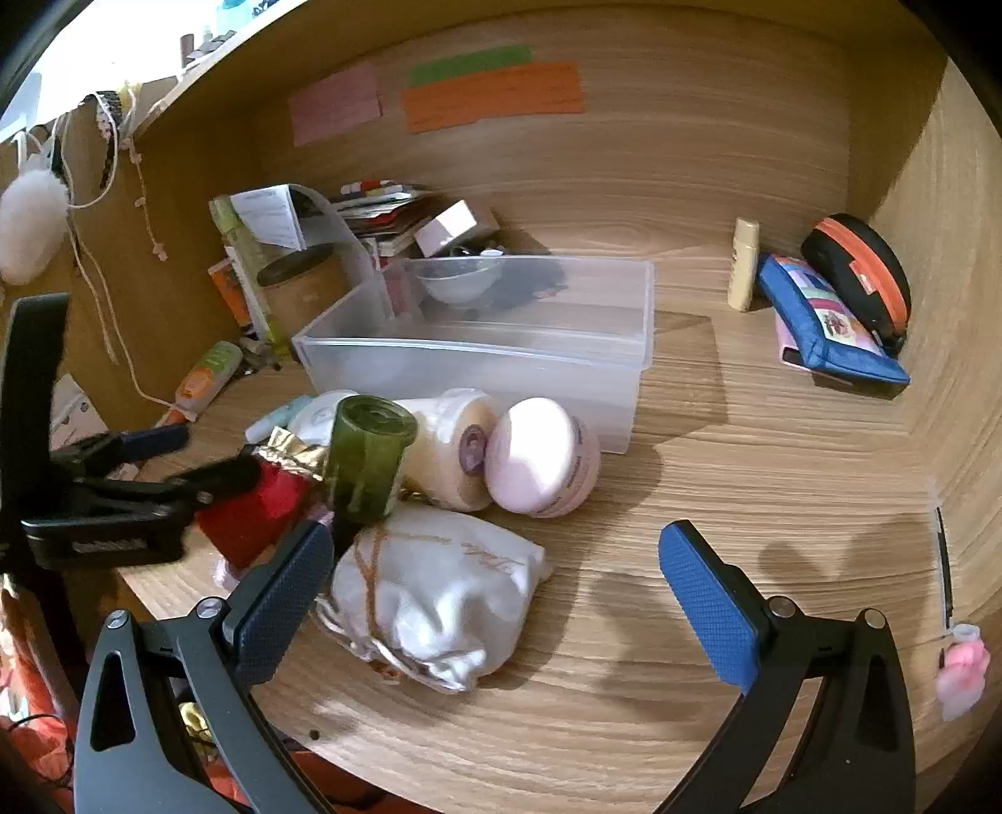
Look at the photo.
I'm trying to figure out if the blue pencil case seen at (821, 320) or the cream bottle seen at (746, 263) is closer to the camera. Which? The blue pencil case
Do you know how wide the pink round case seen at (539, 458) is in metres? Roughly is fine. 0.06m
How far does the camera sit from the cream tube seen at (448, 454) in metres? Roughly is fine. 0.19m
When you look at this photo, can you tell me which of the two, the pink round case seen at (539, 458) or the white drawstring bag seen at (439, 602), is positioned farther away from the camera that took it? The pink round case
